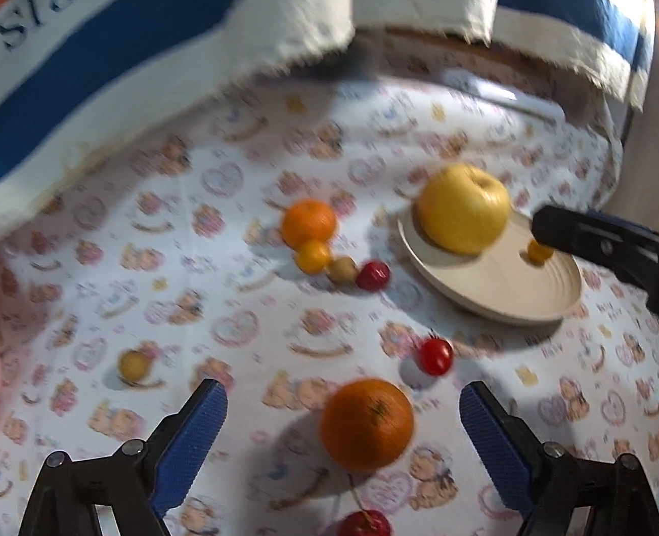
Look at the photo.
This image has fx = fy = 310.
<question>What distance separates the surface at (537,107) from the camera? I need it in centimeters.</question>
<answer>26.3 cm.</answer>
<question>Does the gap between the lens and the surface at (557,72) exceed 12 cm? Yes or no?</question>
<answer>yes</answer>
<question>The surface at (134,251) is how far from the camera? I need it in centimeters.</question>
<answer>I'd say 26.6 cm.</answer>
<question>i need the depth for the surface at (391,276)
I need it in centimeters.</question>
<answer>I'd estimate 26.5 cm.</answer>
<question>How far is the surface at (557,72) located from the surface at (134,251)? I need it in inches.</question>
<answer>I'd say 23.1 in.</answer>
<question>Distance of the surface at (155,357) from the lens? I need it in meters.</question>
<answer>0.195 m.</answer>
